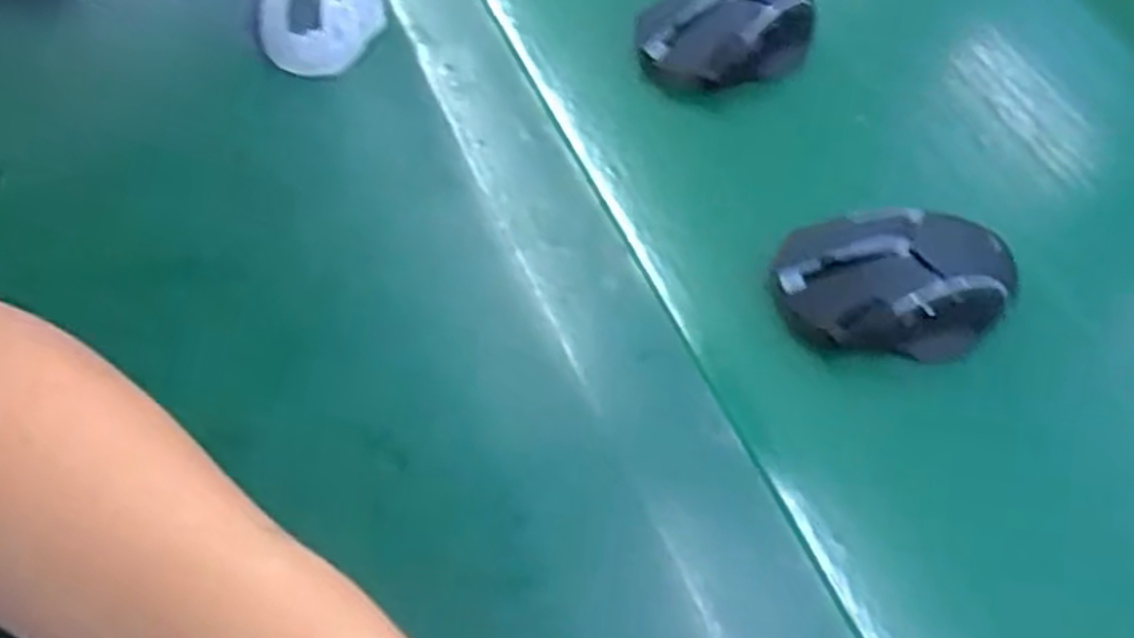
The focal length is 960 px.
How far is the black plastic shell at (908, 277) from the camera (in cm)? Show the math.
Endpoints: (767, 274), (1014, 295)
Real span ≈ 11.4 cm
Apparent span = √((1014 - 767)² + (295 - 274)²) = 248 px
Distance = focal length · real span / apparent span = 960 · 11.4 / 248 = 44.1 cm
